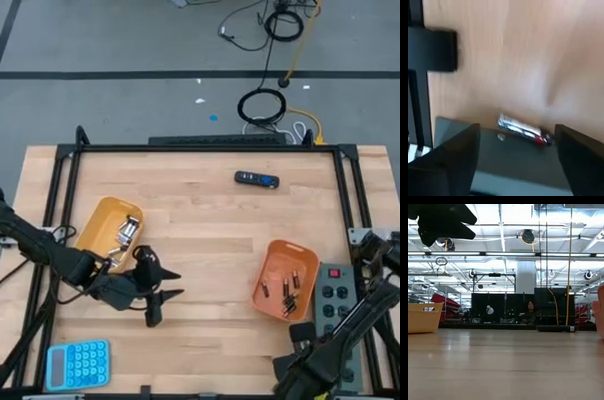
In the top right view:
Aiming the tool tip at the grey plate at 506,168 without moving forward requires 0.007 metres to the left and 0.026 metres down.
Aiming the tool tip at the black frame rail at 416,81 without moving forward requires 0.065 metres to the left and 0.027 metres up.
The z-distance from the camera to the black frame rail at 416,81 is 0.112 metres.
